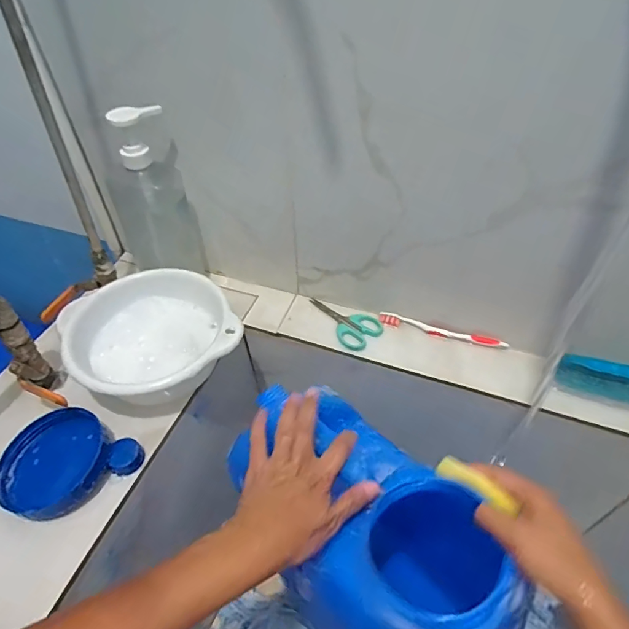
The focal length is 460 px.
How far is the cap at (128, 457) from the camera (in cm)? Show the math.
Opposite edges: (126, 438), (126, 476)
Actual size across the line of sight ≈ 4.4 cm
Apparent size = 476 - 438 = 38 px
Distance from the camera = focal length × actual size / apparent size = 460 × 4.4 / 38 = 53.3 cm
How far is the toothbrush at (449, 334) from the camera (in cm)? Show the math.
Opposite edges: (378, 317), (509, 346)
Actual size across the line of sight ≈ 18.9 cm
Apparent size = √((509 - 378)² + (346 - 317)²) = 134 px
Distance from the camera = focal length × actual size / apparent size = 460 × 18.9 / 134 = 64.9 cm
